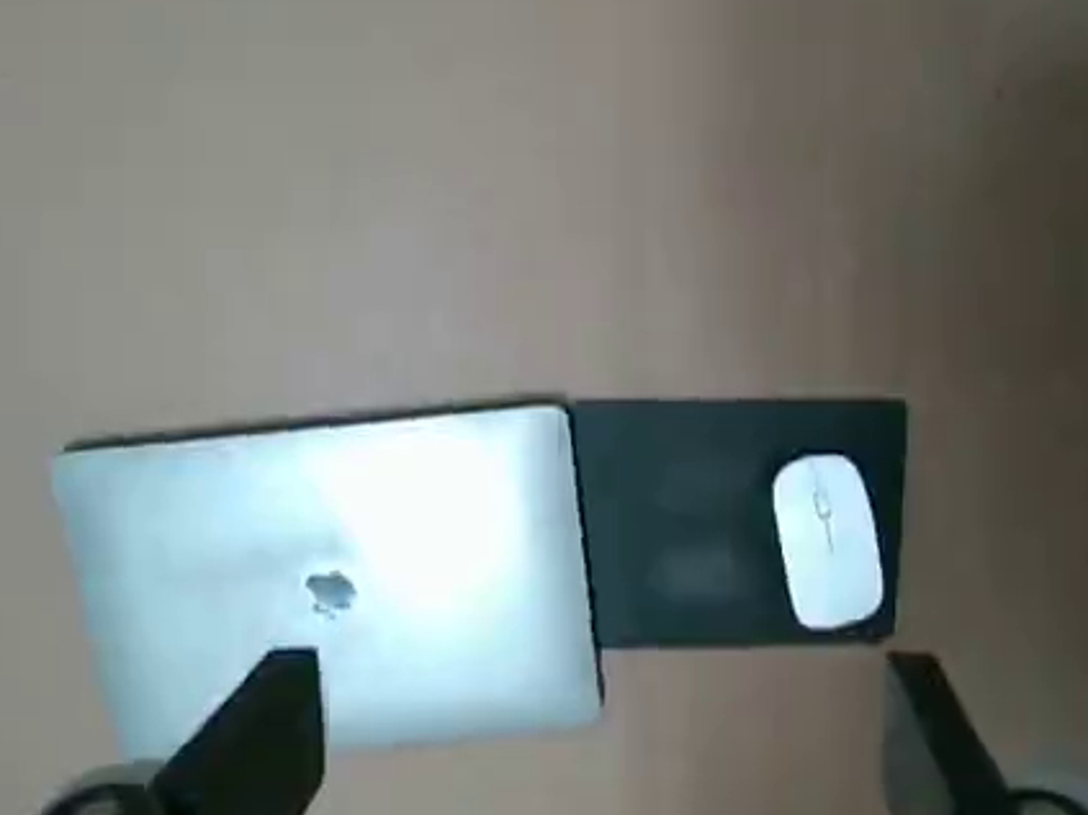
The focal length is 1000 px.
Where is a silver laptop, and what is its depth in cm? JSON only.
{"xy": [410, 548], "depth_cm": 59.9}
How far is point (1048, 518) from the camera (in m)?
0.630
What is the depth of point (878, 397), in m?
0.608
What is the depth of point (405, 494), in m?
0.593
